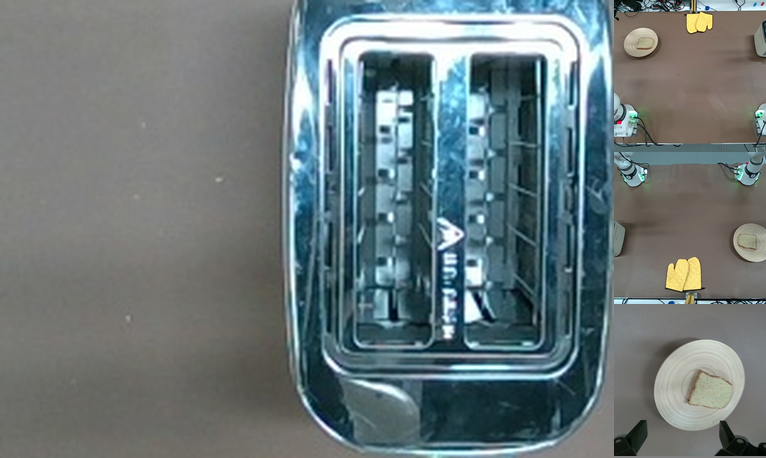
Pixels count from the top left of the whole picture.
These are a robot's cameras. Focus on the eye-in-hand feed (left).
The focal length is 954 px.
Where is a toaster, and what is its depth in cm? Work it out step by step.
Position in the image: (448, 199)
Endpoints: (288, 197), (610, 197)
Apparent size = 610 - 288 = 322 px
True size ≈ 15.2 cm
Distance from the camera = focal length * true size / apparent size = 954 * 15.2 / 322 = 45.0 cm
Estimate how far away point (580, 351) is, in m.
0.457
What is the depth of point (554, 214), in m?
0.451
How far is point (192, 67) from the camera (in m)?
0.623
